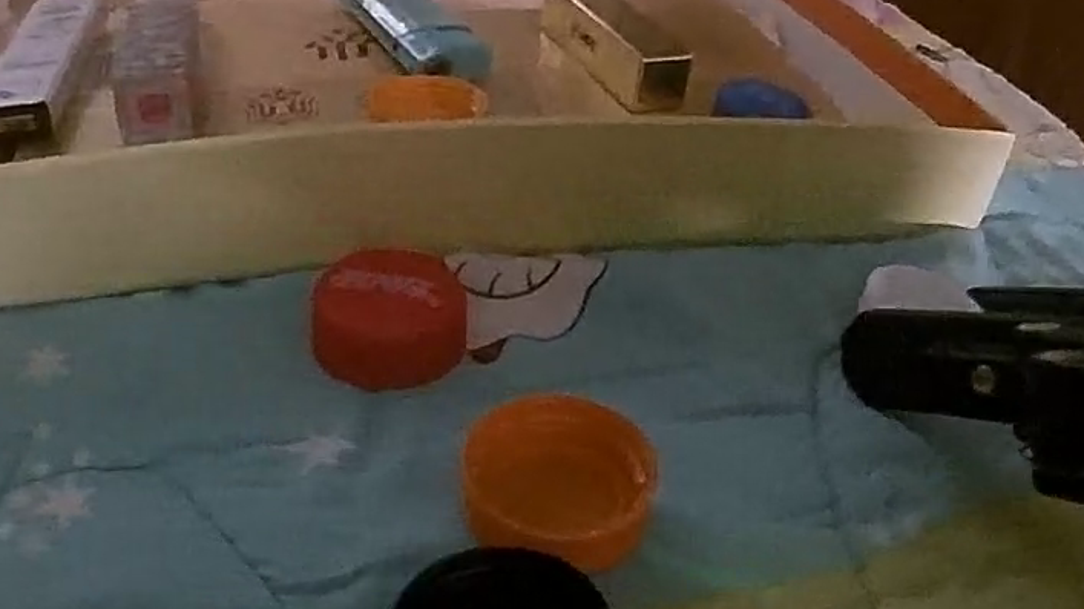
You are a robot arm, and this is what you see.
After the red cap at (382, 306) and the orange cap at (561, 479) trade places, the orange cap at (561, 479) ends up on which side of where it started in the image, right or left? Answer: left
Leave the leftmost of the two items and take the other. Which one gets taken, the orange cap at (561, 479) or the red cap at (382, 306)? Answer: the orange cap
